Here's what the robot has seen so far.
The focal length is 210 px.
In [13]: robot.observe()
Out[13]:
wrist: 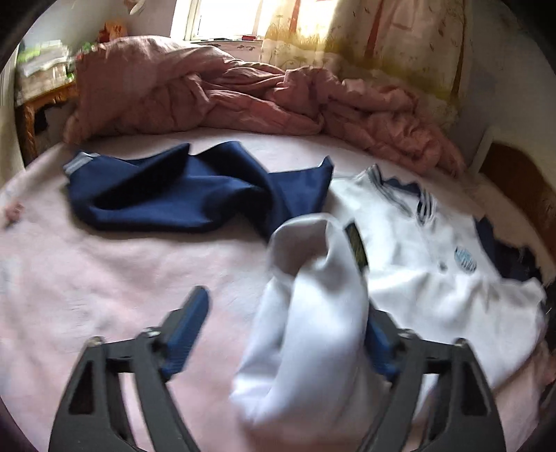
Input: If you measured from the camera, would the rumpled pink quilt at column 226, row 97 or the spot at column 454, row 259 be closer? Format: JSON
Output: {"estimate": "spot at column 454, row 259"}
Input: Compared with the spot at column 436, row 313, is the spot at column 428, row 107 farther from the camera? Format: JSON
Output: {"estimate": true}
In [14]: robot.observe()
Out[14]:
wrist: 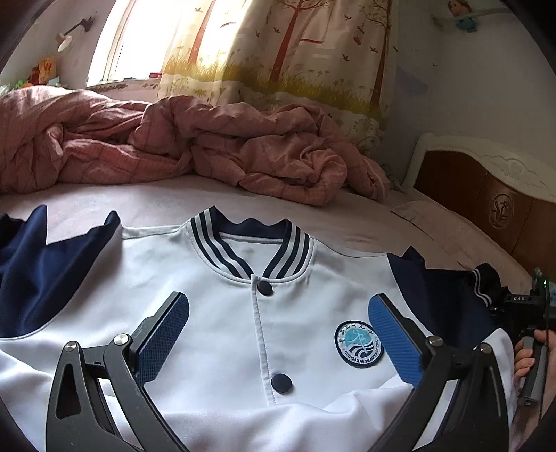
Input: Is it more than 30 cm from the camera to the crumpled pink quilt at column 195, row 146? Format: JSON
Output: {"estimate": true}
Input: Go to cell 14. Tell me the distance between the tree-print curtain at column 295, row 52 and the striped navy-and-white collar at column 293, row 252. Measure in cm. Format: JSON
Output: {"estimate_cm": 104.5}
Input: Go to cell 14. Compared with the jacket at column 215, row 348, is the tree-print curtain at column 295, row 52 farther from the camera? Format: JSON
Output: {"estimate": true}
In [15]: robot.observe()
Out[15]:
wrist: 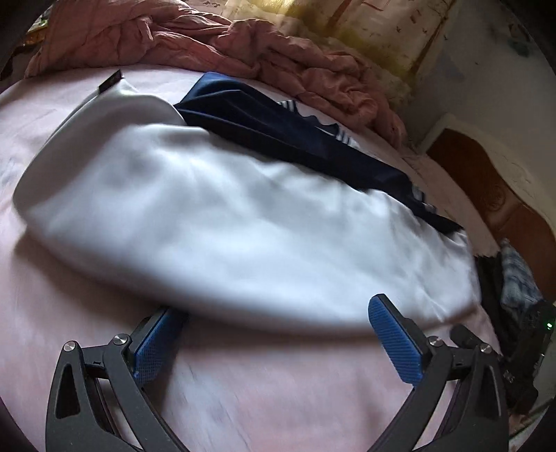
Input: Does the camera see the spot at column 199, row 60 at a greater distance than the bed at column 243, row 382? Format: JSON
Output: {"estimate": true}
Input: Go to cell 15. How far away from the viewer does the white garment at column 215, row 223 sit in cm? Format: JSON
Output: {"estimate_cm": 12.7}
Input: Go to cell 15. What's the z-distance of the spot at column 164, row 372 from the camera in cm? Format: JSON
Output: {"estimate_cm": 7.6}
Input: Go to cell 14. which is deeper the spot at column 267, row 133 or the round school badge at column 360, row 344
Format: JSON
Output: {"estimate": "spot at column 267, row 133"}
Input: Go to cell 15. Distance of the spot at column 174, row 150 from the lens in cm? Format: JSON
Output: {"estimate_cm": 13.4}
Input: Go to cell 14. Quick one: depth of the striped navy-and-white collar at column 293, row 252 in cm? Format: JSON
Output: {"estimate_cm": 30.6}
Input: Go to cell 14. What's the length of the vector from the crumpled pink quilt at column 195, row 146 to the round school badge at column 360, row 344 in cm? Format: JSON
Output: {"estimate_cm": 57.3}
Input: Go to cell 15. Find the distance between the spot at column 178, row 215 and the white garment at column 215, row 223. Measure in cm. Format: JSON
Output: {"estimate_cm": 2.4}
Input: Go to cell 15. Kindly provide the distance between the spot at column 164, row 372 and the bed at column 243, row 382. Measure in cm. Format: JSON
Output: {"estimate_cm": 4.1}
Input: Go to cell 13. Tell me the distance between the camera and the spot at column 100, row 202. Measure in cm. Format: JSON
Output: {"estimate_cm": 19.1}
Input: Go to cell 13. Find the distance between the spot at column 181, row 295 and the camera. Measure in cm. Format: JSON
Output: {"estimate_cm": 16.0}
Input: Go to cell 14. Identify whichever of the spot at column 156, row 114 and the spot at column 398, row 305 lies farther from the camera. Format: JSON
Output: {"estimate": "spot at column 156, row 114"}
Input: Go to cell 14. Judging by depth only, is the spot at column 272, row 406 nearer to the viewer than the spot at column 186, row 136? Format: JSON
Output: {"estimate": true}
